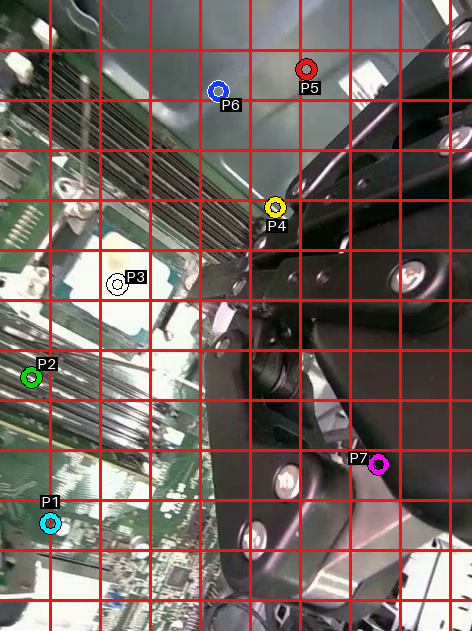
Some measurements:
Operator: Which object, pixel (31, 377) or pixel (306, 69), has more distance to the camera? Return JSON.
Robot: {"value": "pixel (31, 377)"}
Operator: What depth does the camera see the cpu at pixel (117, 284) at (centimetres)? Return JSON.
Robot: {"value_cm": 21}
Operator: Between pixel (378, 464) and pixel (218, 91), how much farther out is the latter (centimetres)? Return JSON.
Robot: {"value_cm": 13}
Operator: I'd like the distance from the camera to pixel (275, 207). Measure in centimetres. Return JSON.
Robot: {"value_cm": 26}
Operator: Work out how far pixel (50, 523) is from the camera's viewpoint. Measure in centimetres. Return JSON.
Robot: {"value_cm": 20}
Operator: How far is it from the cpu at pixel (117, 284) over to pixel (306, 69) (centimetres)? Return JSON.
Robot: {"value_cm": 13}
